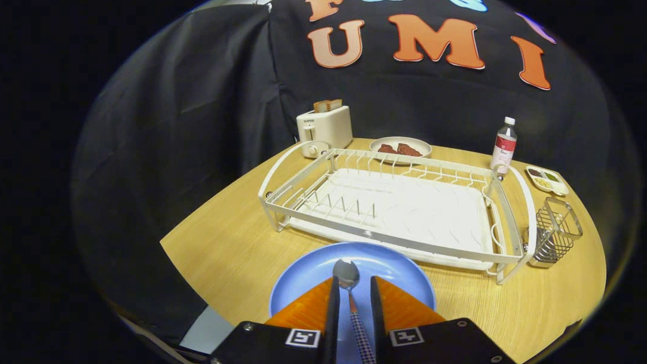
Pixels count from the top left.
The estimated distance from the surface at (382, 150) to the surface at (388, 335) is 58.6 cm.
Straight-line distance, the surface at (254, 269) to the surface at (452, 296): 28.0 cm.
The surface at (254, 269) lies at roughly 25.9 cm from the camera.
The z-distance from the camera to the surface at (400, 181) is 41.3 cm.
